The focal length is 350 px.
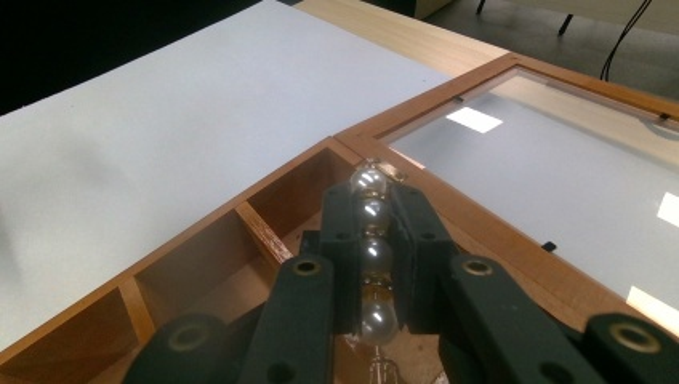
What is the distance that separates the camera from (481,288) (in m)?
0.062

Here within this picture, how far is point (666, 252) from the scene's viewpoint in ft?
0.590

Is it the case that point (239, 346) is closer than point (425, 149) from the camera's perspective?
Yes

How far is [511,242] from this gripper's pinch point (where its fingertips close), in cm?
7.8

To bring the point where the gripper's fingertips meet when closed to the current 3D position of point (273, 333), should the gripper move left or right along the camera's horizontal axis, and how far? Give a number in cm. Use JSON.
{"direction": "left", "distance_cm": 1.9}

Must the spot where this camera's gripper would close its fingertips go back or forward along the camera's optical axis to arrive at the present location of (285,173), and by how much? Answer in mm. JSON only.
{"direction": "forward", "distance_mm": 81}

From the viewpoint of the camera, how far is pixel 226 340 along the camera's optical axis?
0.059 meters

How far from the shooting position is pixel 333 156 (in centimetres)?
20.2

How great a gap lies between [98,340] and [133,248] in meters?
0.080

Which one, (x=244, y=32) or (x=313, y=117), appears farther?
(x=244, y=32)

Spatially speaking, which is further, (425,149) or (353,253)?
(425,149)

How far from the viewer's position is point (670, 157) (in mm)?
217

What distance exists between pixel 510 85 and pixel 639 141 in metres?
0.091

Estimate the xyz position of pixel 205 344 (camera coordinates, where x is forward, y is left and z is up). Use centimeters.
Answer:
(5.6, 2.2, -2.5)

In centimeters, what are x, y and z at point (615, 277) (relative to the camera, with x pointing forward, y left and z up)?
(17.5, -14.1, -4.4)

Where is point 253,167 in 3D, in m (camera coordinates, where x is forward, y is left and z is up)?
(0.275, 0.067, 0.019)

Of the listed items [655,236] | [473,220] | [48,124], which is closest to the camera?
[473,220]

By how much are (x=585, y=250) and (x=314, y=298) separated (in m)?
0.188

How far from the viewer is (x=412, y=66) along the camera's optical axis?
0.335 m

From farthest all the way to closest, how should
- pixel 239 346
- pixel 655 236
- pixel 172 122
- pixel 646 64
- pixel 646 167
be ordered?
pixel 646 64
pixel 172 122
pixel 646 167
pixel 655 236
pixel 239 346

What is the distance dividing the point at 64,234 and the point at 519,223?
315 millimetres

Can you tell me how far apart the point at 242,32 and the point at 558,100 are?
36.5cm

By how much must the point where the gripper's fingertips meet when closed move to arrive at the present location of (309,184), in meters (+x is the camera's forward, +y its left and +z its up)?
(0.099, 0.026, 0.011)

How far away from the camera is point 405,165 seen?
0.620 ft

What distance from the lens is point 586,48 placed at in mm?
1370

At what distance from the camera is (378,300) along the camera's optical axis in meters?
0.080

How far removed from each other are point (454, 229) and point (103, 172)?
294 millimetres
